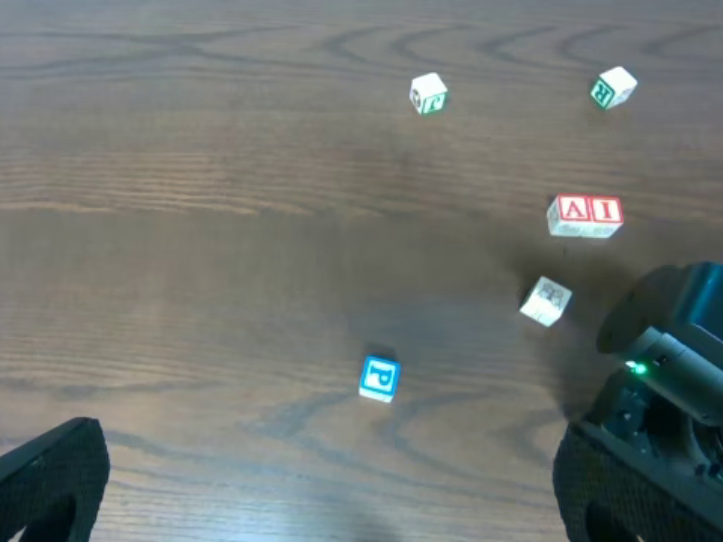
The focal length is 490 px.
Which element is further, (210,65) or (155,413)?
(210,65)

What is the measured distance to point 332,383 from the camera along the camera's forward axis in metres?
0.447

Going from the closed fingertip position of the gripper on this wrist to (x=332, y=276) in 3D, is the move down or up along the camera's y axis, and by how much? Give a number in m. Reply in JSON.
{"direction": "up", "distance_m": 0.028}

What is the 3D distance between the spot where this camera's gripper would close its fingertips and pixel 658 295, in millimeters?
214

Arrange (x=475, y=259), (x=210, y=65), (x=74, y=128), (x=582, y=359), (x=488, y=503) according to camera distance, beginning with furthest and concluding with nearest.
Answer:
1. (x=210, y=65)
2. (x=74, y=128)
3. (x=475, y=259)
4. (x=582, y=359)
5. (x=488, y=503)

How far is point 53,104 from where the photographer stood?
58.0 cm

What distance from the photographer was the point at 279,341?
0.462m

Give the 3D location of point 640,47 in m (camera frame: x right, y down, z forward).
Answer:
(0.343, -0.276, 0.625)

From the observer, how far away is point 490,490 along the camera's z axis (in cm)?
41.4

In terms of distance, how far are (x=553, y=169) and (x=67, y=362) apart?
1.767 ft

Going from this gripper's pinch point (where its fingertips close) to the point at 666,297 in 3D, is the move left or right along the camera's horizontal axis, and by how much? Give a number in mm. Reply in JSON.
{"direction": "right", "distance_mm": 151}

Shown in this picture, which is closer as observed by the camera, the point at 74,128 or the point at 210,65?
the point at 74,128

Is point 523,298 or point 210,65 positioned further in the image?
point 210,65

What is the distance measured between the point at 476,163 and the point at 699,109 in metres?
0.271

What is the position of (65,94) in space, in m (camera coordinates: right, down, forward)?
(-0.373, -0.223, 0.587)

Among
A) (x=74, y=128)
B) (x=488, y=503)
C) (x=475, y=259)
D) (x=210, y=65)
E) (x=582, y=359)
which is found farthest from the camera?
(x=210, y=65)

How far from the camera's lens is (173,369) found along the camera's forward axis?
448 mm

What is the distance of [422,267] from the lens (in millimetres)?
497

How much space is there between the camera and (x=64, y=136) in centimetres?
56.0

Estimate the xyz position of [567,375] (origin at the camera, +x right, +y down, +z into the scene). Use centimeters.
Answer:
(18.5, 9.5, 45.5)

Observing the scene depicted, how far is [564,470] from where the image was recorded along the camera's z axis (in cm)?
9.5

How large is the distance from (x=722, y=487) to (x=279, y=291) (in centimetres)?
35.8

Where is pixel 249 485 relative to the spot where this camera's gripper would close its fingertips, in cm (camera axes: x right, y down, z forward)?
(-8.8, 14.9, 31.5)

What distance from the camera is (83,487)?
0.084 m

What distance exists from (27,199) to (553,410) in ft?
1.925

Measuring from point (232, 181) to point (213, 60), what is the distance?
191 mm

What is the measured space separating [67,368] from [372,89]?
454 mm
